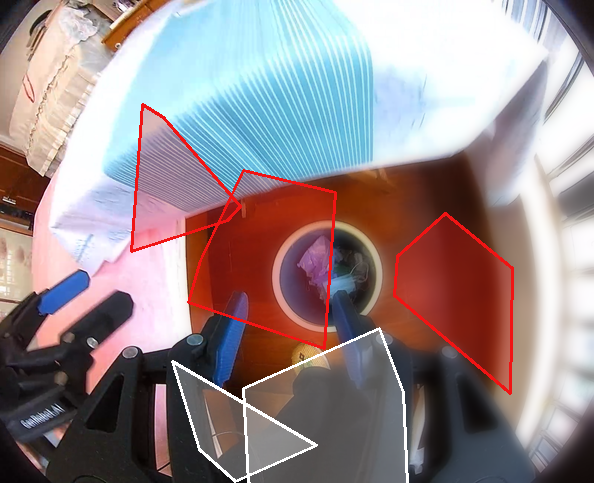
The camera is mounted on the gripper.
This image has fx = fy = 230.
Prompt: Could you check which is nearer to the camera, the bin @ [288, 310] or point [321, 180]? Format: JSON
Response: {"estimate": "bin @ [288, 310]"}

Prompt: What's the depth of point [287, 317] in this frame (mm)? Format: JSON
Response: {"estimate_mm": 717}

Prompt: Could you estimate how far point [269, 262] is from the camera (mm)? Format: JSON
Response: {"estimate_mm": 764}

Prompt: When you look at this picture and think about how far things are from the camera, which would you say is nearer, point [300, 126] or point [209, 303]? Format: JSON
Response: {"estimate": "point [300, 126]"}

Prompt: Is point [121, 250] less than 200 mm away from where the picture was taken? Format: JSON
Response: {"estimate": false}

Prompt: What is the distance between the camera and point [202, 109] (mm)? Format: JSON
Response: {"estimate_mm": 113}

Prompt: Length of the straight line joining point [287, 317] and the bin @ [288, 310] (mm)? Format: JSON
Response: {"estimate_mm": 246}

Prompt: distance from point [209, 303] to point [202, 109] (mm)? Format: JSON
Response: {"estimate_mm": 679}

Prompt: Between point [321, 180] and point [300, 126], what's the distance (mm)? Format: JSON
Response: {"estimate_mm": 633}

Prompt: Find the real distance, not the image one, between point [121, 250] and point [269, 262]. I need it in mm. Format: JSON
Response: {"estimate_mm": 502}

